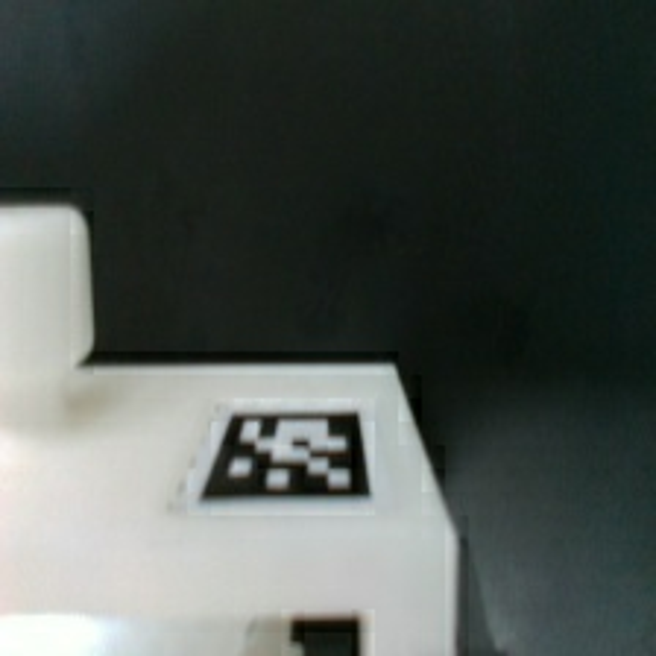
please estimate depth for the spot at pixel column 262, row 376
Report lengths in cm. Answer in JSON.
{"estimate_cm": 8.6}
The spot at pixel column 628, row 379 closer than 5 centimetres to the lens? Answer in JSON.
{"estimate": false}
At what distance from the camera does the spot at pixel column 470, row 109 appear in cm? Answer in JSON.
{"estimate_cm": 8.2}
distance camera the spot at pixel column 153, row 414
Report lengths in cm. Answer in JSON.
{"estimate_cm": 7.5}
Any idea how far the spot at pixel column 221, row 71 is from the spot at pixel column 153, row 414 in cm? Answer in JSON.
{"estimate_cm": 3.5}
